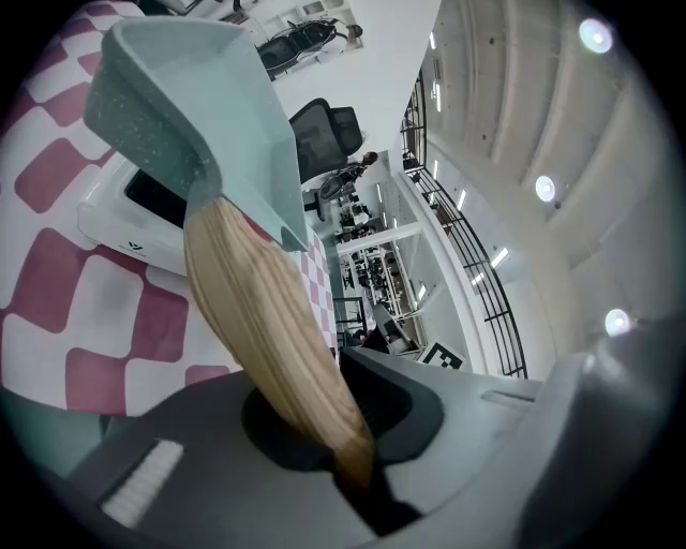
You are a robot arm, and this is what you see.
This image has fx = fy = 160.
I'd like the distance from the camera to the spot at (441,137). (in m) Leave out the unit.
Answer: 4.95
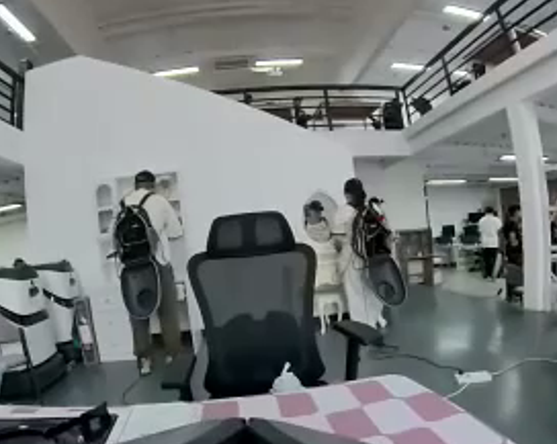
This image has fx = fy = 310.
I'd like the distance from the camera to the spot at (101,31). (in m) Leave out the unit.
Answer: 5.90
